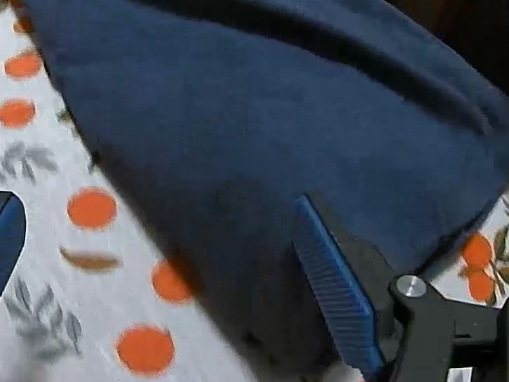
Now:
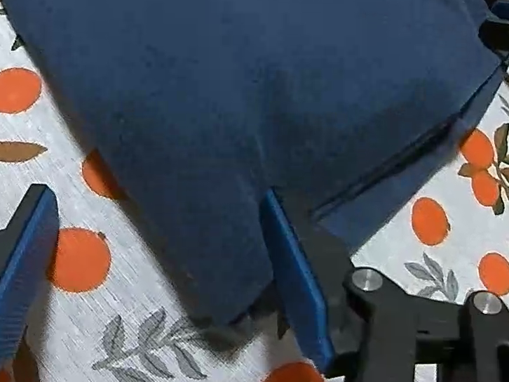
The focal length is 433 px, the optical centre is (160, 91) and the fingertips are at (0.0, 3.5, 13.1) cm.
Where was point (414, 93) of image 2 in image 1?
[428, 205]
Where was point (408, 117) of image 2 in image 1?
[421, 227]
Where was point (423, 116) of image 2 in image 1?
[434, 227]
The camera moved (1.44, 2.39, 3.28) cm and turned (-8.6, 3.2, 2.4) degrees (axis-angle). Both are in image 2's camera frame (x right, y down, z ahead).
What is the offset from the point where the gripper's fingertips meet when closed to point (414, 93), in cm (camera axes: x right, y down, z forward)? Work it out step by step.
Match in image 1: (428, 205)
Lens distortion: too large to triangulate
Estimated depth ≈ 14.3 cm
Right of the camera ≈ 9.6 cm
Down from the camera ≈ 0.0 cm
Offset = (right, down, depth) - fingertips = (9.6, 0.0, 14.3) - (0.0, 3.5, 13.1) = (9.6, -3.5, 1.2) cm
Would closing now pinch that exact spot? no
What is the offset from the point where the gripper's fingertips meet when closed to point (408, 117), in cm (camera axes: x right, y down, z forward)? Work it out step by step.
Match in image 1: (421, 227)
Lens distortion: too large to triangulate
Estimated depth ≈ 13.8 cm
Right of the camera ≈ 9.0 cm
Down from the camera ≈ 0.9 cm
Offset = (right, down, depth) - fingertips = (9.0, 0.9, 13.8) - (0.0, 3.5, 13.1) = (9.0, -2.6, 0.7) cm
Would closing now pinch that exact spot? no
